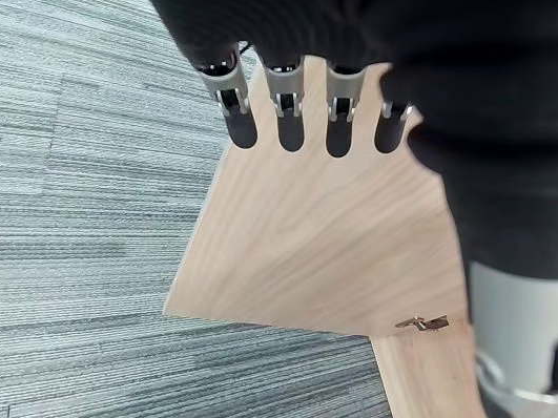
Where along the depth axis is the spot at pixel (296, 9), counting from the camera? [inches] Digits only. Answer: 2.6
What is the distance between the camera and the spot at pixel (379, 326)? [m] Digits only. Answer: 0.542
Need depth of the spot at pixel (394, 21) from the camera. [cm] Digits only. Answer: 5.1
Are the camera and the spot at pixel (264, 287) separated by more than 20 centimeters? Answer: Yes.
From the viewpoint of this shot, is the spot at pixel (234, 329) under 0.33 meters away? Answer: No.
